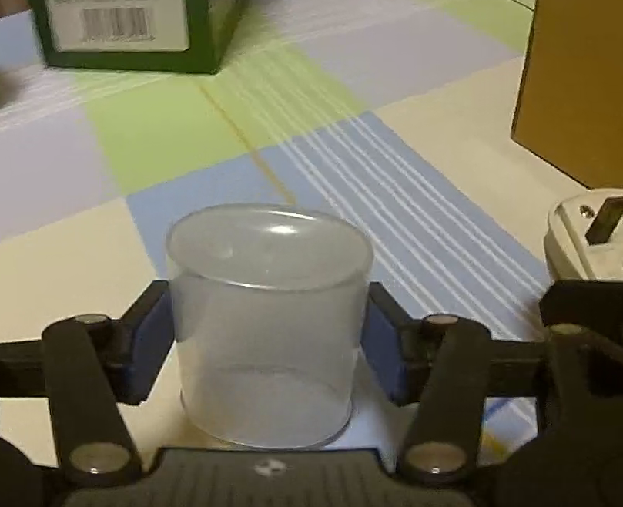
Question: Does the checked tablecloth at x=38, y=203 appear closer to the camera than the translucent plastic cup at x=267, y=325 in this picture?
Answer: No.

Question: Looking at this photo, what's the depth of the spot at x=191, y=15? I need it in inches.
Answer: Approximately 12.6 inches.

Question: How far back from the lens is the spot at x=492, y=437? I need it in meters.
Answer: Approximately 0.187 meters.

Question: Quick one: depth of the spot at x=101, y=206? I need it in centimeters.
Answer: Approximately 26.1 centimeters.

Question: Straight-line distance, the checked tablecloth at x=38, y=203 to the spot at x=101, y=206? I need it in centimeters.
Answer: Approximately 3.4 centimeters.

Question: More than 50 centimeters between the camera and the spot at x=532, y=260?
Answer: No.

